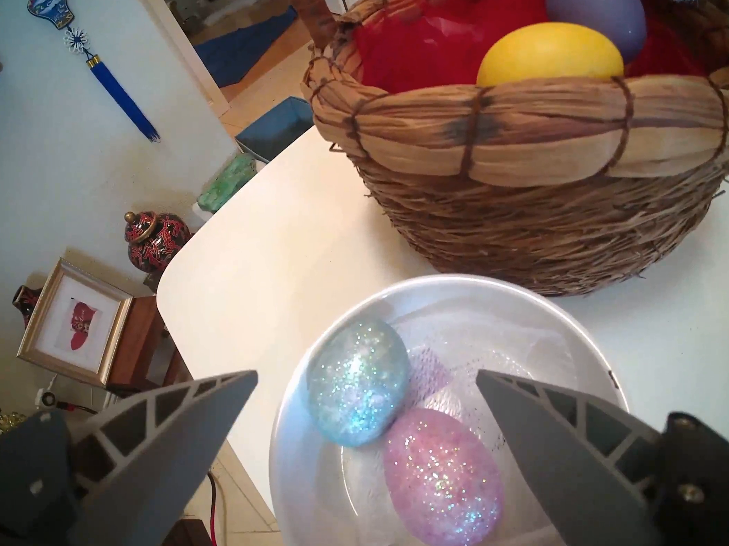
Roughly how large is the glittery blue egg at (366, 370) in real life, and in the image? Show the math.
Real size: about 5.0 cm
Opposite edges: (320, 431), (396, 332)
Size in pixels = sqrt((396 - 320)^2 + (431 - 332)^2) = 125 px
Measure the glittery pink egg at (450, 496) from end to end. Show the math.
Real size: about 5.2 cm
Opposite edges: (403, 413), (478, 543)
Size in pixels = sqrt((478 - 403)^2 + (543 - 413)^2) = 150 px
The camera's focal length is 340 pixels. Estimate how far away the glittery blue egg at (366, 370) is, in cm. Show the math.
Distance = focal length * real size / size in pixels = 340 * 5.0 / 125 = 13.6 cm
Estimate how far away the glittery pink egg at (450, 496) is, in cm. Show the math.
Distance = focal length * real size / size in pixels = 340 * 5.2 / 150 = 11.8 cm
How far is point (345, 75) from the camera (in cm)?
14.9
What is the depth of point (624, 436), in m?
0.064
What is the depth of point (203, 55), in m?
3.574
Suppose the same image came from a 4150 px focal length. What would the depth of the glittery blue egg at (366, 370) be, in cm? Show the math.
Distance = focal length * real size / size in pixels = 4150 * 5.0 / 125 = 166.0 cm
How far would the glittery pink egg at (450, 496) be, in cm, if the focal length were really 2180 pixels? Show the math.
Distance = focal length * real size / size in pixels = 2180 * 5.2 / 150 = 75.6 cm
